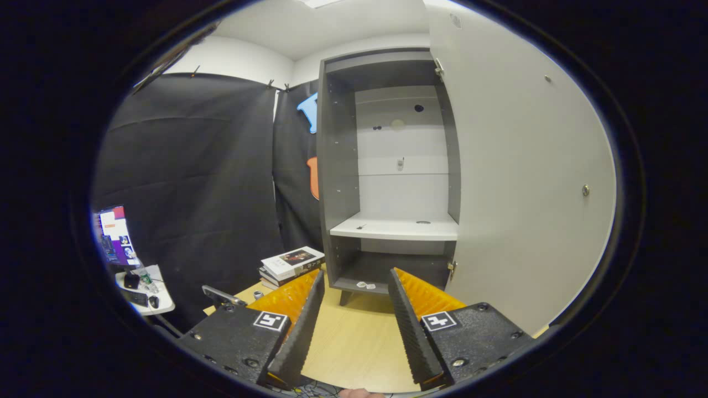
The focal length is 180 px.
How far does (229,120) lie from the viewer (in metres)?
0.81

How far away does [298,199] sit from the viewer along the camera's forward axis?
1063 millimetres

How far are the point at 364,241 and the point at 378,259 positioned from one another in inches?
4.67

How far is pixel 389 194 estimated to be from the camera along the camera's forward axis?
677mm

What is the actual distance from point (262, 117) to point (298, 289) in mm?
1313

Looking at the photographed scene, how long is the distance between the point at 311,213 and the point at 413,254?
2.105ft

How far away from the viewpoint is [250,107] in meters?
0.91

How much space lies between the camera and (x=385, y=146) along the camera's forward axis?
655mm

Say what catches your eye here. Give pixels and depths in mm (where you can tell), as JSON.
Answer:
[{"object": "lit screen", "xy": [113, 243]}, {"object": "open cabinet", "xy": [387, 177], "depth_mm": 670}]

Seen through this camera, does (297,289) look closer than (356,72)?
Yes

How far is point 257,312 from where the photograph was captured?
0.211 ft

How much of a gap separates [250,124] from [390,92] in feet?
3.00

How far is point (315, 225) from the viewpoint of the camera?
1044 millimetres

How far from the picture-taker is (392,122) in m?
0.63

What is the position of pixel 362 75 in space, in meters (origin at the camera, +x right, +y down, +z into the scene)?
(0.024, -0.505, 0.471)

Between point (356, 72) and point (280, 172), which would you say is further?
point (280, 172)

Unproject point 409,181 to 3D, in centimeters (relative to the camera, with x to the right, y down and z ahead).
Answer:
(20.3, -9.2, 64.5)

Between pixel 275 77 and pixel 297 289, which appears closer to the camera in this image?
pixel 297 289
